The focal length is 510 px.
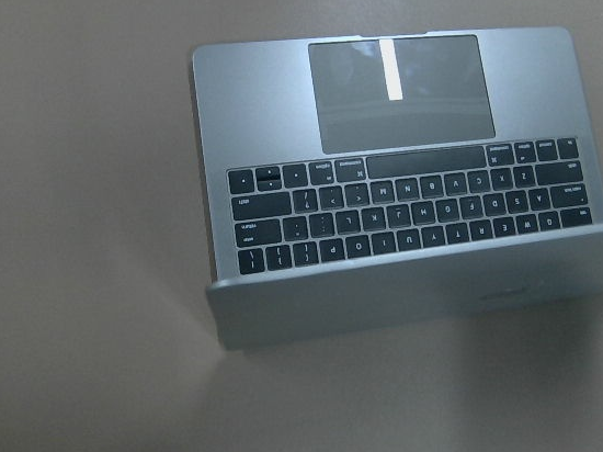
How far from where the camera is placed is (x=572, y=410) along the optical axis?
1.240 ft

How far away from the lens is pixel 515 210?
1.250 feet

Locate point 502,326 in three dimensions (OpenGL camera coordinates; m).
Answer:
(0.150, -0.075, -0.379)

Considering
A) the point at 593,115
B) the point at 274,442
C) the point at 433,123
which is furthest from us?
the point at 593,115

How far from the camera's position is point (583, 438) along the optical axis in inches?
14.81

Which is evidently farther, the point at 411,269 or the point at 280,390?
the point at 280,390

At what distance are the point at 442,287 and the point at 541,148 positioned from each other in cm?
22.8

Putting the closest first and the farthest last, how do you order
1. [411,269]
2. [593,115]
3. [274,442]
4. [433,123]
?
[411,269] < [274,442] < [433,123] < [593,115]

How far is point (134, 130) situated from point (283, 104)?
4.19 inches

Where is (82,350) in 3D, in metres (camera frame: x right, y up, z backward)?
(-0.143, -0.081, -0.337)

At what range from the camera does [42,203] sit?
0.34m

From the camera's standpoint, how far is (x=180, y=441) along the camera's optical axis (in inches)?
13.31

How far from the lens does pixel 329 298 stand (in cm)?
19.9

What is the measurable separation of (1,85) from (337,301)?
291 millimetres

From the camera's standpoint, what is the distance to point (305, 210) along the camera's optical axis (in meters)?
0.36

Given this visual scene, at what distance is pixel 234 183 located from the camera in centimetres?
35.6

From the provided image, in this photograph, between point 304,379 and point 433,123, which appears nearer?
point 304,379

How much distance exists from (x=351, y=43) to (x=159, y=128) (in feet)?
0.51

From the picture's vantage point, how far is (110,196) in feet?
1.15

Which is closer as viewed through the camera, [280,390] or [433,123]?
[280,390]

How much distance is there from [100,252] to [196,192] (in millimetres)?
76

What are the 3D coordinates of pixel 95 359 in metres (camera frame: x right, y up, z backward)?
(-0.134, -0.087, -0.337)

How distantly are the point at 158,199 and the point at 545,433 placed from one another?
1.075 ft
